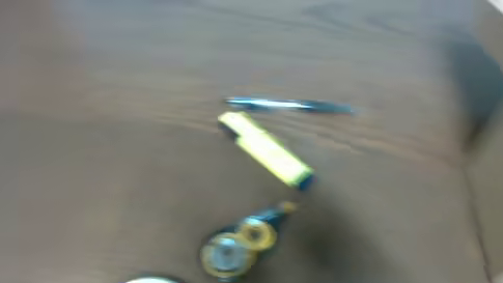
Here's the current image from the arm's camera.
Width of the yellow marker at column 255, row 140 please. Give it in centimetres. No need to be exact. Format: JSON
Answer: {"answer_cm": 3}
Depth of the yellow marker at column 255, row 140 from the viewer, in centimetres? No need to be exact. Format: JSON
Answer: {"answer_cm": 34}
